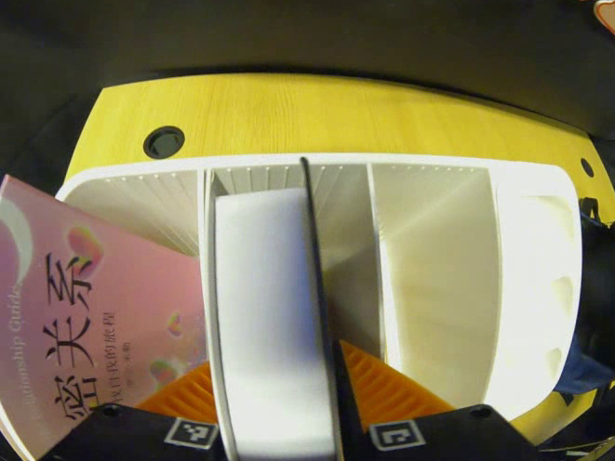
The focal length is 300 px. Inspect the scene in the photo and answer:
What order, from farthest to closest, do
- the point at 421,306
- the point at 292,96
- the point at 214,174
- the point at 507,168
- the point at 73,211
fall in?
the point at 292,96, the point at 421,306, the point at 507,168, the point at 214,174, the point at 73,211

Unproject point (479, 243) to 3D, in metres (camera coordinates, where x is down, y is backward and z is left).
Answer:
(0.010, -0.176, -0.115)

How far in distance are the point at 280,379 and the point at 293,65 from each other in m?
0.393

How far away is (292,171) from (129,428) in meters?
0.128

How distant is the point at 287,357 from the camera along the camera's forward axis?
0.293 feet

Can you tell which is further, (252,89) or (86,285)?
(252,89)

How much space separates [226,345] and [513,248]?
0.574 feet

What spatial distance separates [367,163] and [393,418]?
12.3cm

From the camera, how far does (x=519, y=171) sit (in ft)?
0.537

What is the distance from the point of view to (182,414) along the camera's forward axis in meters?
0.072

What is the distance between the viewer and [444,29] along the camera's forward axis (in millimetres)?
237

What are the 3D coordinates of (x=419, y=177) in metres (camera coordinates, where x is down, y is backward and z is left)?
(-0.036, -0.164, -0.066)

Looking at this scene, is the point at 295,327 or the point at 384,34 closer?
the point at 295,327

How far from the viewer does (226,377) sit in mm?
84

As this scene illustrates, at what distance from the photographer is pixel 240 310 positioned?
0.096 metres

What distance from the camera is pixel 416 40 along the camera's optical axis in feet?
0.874

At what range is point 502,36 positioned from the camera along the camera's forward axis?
0.739 feet

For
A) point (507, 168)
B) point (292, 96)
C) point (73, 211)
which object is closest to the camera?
point (73, 211)

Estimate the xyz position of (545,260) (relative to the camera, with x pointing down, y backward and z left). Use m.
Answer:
(0.025, -0.165, -0.174)

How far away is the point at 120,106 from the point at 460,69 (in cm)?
46.9

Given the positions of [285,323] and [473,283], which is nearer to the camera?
[285,323]

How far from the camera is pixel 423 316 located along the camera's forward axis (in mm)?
254

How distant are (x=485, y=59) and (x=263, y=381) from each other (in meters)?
0.451
